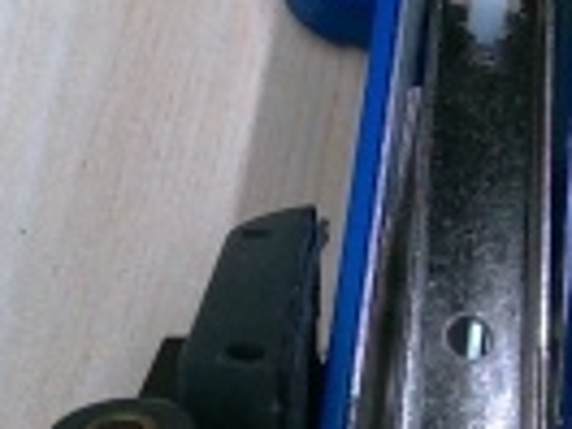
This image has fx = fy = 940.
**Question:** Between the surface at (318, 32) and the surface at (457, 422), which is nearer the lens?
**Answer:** surface at (457, 422)

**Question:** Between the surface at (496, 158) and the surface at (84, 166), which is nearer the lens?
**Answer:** surface at (496, 158)

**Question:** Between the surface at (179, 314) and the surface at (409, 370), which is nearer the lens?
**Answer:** surface at (409, 370)

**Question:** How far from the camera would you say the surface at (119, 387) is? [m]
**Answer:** 0.12

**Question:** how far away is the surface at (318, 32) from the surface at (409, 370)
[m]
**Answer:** 0.07

